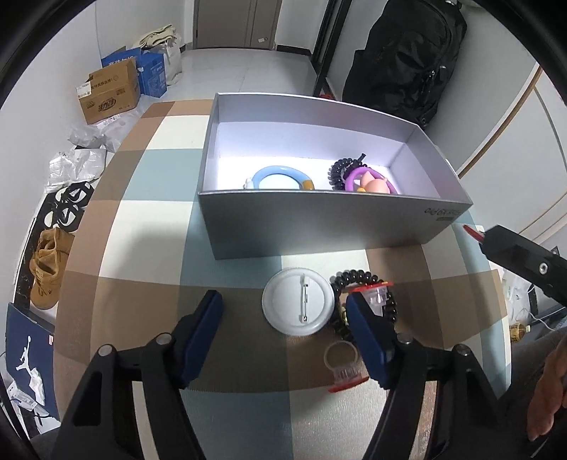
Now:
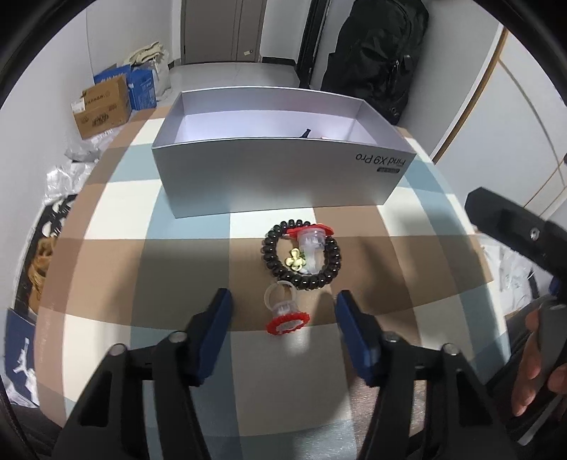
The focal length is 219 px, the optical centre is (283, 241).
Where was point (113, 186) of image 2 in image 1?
[128, 205]
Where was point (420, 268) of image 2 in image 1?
[453, 311]
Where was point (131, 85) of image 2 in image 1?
[141, 69]
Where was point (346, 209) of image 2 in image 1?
[395, 250]
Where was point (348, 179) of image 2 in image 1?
[408, 227]
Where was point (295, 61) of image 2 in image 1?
[310, 51]
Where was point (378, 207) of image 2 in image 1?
[422, 247]
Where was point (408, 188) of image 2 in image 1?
hidden
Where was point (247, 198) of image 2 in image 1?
[305, 244]
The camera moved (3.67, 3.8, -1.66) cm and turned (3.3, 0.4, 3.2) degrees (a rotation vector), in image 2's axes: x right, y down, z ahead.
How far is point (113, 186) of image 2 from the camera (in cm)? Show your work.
Match in image 1: (128, 205)
Lens distortion: too large to triangulate
Estimated depth ≈ 15.2 cm
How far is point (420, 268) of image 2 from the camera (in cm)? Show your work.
Match in image 1: (453, 311)
Lens distortion: too large to triangulate
Estimated depth ≈ 15.4 cm
